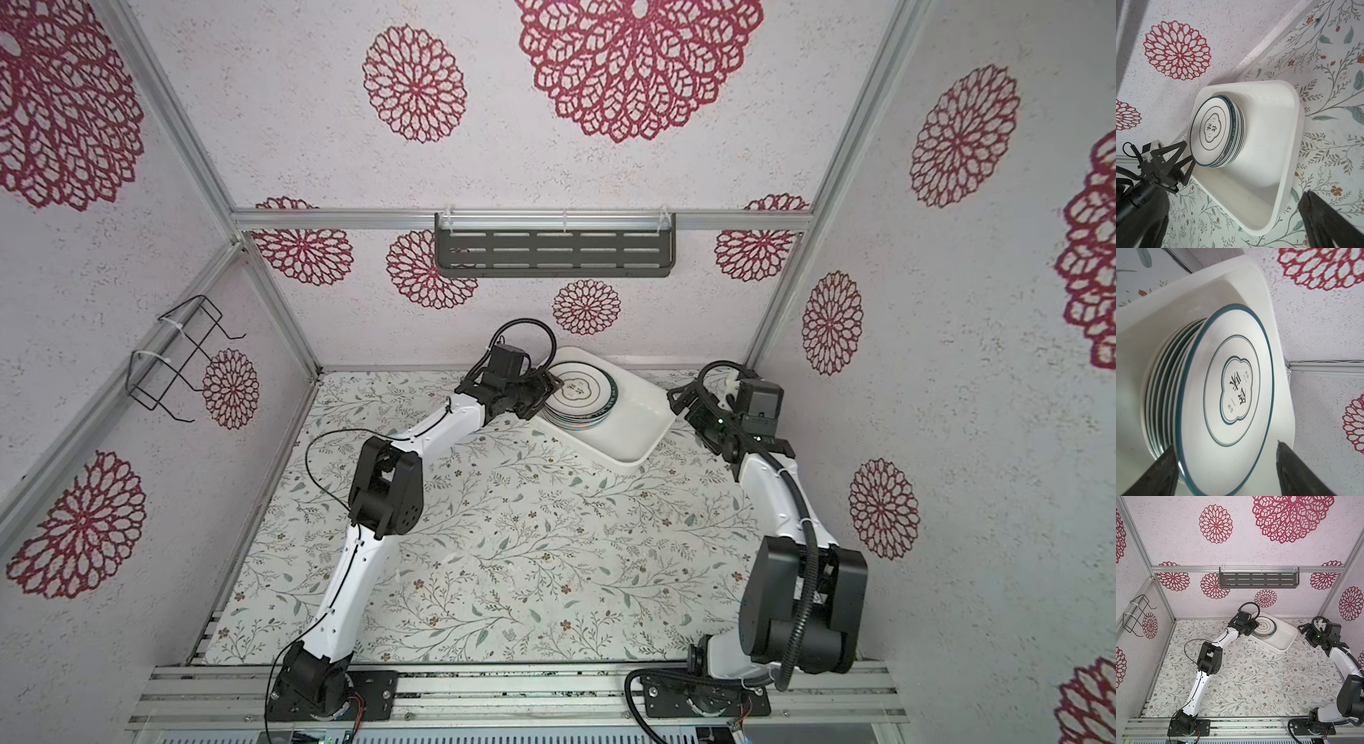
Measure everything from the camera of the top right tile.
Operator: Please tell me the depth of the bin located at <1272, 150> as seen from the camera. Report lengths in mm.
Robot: I'd say 307 mm.
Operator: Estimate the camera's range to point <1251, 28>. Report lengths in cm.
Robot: Somewhere near 36.5 cm.
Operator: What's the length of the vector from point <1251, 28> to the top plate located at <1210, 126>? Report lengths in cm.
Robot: That's roughly 27.5 cm.
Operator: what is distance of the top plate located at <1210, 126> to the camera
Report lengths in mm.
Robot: 412 mm or so.
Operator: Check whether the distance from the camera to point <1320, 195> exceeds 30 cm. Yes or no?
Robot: no
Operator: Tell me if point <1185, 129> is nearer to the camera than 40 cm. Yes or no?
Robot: no
